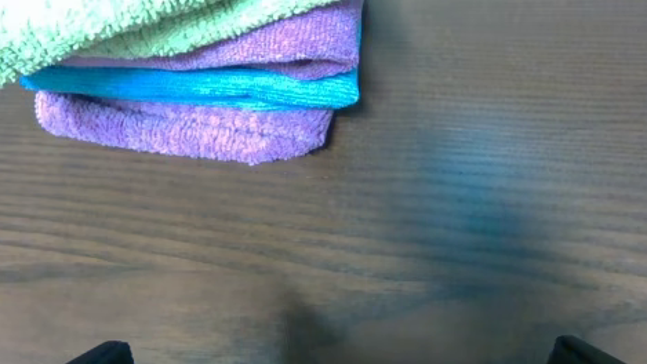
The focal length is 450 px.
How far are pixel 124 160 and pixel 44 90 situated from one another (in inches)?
1.83

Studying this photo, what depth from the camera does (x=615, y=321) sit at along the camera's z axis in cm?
16.3

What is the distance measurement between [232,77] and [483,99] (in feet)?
0.400

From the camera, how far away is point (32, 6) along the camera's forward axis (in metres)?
0.143

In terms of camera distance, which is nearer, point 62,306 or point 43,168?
point 62,306

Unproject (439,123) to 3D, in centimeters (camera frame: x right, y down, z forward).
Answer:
(5.6, -2.8, 21.9)

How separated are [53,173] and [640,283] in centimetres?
27.3

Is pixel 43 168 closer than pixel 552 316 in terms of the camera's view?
No

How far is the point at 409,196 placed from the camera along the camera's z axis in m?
0.200

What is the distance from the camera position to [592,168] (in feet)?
0.644

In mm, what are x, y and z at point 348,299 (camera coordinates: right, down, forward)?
(10, 48, 179)

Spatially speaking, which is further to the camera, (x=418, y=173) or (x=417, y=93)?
(x=417, y=93)

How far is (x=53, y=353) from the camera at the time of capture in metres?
0.183

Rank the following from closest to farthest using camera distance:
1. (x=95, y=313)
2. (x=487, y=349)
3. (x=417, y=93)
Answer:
(x=487, y=349), (x=95, y=313), (x=417, y=93)

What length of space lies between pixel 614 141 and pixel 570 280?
0.074 metres

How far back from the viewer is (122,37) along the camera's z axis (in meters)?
0.160

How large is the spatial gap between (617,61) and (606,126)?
0.141ft

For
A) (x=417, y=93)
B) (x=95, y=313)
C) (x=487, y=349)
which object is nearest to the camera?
(x=487, y=349)

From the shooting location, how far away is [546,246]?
18.1cm

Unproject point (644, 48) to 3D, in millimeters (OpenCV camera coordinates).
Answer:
(165, -68, 227)

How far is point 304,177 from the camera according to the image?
212 millimetres

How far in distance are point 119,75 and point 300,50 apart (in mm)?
83

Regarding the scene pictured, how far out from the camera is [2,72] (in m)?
0.149
